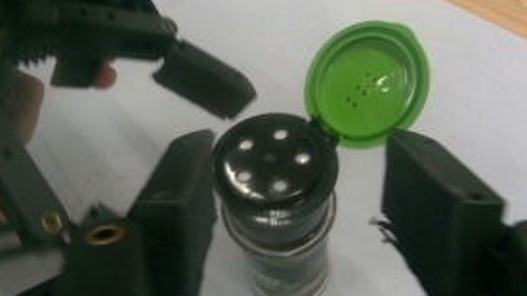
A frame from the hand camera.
For a 6.6 cm opening, is the round green flip lid narrow enough?
Options: Yes | No
Yes

Depth reading at the round green flip lid?
Options: 3.2 cm | 8.3 cm | 5.1 cm | 13.4 cm
13.4 cm

